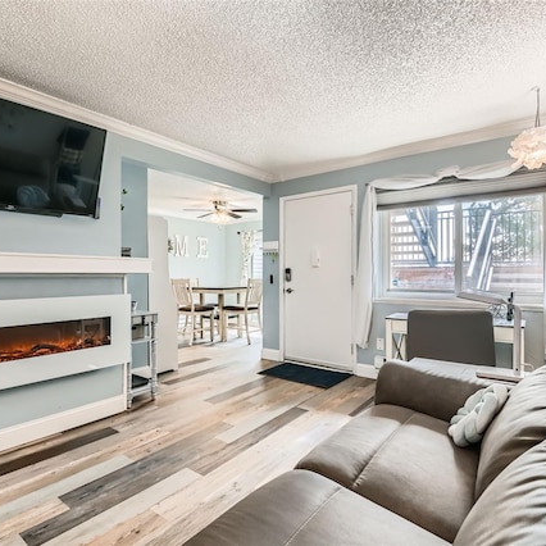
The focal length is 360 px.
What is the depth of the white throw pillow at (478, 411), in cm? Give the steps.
Opposite edges: (499, 383), (458, 446)
Actual size ≈ 28.5 cm
Size in the image = √((499 − 458)² + (446 − 383)²) = 75 px
Depth = focal length × actual size / size in the image = 360 × 28.5 / 75 = 136.8 cm
